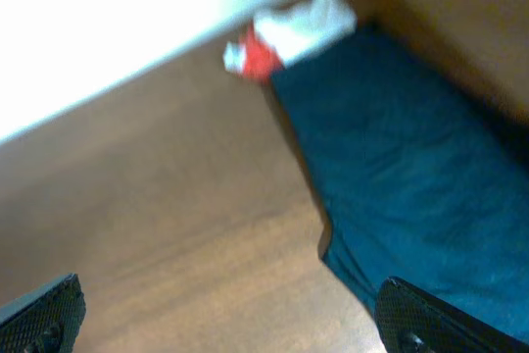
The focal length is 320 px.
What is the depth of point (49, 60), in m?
0.580
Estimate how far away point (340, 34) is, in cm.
58.4
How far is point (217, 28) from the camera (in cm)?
68.6
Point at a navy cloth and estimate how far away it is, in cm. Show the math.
Pixel: (433, 201)
Edges: (332, 222), (522, 167)
Size in the image = √((522 − 332)² + (222 − 167)²) = 198 px
Actual size ≈ 27.4 cm
Distance = focal length × actual size ÷ size in the image = 320 × 27.4 ÷ 198 = 44.3 cm
